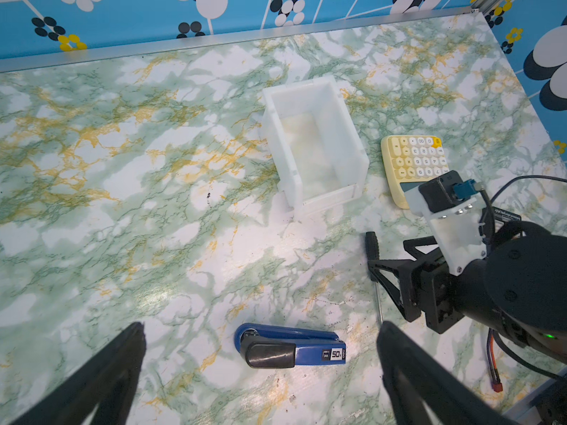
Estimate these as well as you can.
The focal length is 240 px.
gripper translation to the blue-and-black stapler (inches; use signs: + is left and down and forward): -1.7, 7.8, 4.8
fingertips to the white translucent bin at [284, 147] along approach axis (inches): 10.2
sideways alignment to the white translucent bin (inches; count left as positive): -1.6
